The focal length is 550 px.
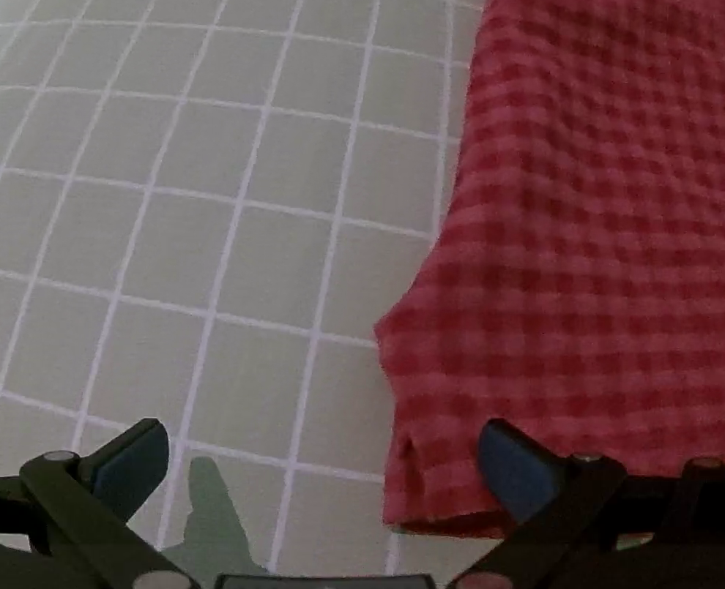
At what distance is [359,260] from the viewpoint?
0.623 ft

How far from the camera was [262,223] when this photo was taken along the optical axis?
19.1 cm

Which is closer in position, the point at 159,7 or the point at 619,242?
the point at 619,242

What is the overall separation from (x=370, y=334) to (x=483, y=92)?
107 mm

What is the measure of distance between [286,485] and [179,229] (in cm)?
9.7

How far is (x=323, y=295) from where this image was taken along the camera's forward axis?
0.184 metres

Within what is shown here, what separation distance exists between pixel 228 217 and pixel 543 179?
4.51 inches

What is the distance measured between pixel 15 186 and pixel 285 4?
0.149 metres

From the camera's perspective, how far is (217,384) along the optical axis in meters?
0.171

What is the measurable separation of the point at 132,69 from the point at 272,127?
0.245 ft

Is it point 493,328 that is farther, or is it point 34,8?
point 34,8

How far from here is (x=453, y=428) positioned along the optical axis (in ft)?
0.505

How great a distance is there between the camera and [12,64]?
0.207m

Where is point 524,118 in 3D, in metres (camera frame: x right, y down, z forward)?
(0.062, -0.066, 0.191)

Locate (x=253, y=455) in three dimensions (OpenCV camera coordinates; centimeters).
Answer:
(-3.4, 5.1, 16.4)

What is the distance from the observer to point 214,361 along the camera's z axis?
0.173m

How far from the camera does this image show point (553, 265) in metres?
0.178

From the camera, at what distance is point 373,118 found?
8.32 inches

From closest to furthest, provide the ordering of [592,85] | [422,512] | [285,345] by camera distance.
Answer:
[422,512] < [285,345] < [592,85]

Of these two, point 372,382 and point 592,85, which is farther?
point 592,85

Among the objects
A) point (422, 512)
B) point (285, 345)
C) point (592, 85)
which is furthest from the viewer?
point (592, 85)

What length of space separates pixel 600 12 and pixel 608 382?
7.02 inches

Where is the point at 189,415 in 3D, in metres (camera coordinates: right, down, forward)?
(-0.056, 0.040, 0.166)
